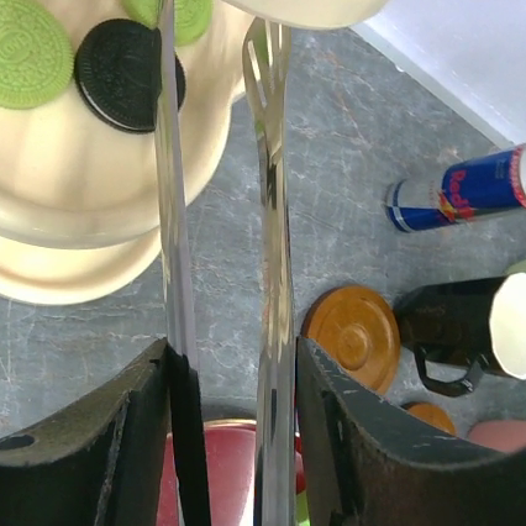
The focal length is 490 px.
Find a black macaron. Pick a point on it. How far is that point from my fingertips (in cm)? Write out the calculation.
Where the fingertips would meet: pixel (232, 354), depth ≈ 14.9 cm
Black macaron: pixel (117, 57), depth ≈ 19.6 cm
Ahead = object depth - fingertip depth = 19.6 - 14.9 = 4.7 cm
Right of the fingertips ≈ -4.8 cm
Down from the fingertips ≈ -11.5 cm
Straight-line distance = √(ahead² + right² + down²) = √(4.7² + (-4.8)² + (-11.5)²) = 13.3 cm
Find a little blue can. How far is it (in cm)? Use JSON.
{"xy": [516, 178], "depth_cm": 35.4}
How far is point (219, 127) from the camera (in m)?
0.21
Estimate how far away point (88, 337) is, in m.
0.33
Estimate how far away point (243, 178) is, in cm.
39.1
